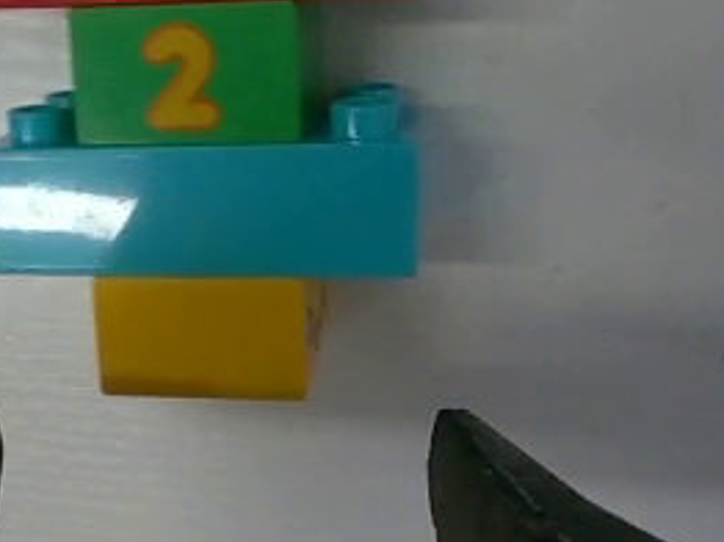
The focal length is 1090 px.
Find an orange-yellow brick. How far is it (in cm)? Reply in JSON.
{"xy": [175, 335], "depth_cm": 15.9}
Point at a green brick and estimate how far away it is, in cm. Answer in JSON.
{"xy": [186, 73], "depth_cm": 14.7}
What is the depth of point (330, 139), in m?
0.154
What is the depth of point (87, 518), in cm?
20.3
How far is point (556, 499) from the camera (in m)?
0.111
